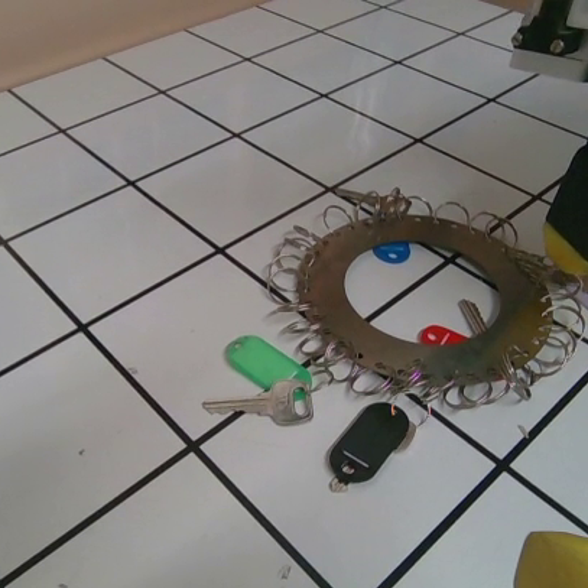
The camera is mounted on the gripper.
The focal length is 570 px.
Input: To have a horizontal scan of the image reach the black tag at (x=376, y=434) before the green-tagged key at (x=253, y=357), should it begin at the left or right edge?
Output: right
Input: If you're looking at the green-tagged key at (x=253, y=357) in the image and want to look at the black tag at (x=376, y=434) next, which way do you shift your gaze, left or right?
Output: right
